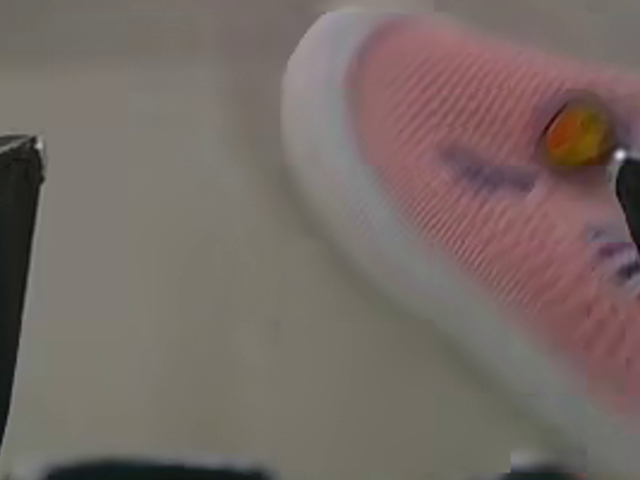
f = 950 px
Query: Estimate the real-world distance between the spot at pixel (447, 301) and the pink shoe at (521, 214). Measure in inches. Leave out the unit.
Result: 1.5
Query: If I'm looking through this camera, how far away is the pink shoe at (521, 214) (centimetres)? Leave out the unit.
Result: 25.6
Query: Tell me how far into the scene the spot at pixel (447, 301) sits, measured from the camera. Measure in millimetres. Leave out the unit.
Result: 234
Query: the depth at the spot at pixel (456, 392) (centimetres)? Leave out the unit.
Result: 22.0
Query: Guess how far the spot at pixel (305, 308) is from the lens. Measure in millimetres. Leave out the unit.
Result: 226
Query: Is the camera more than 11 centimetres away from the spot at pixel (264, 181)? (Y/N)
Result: Y
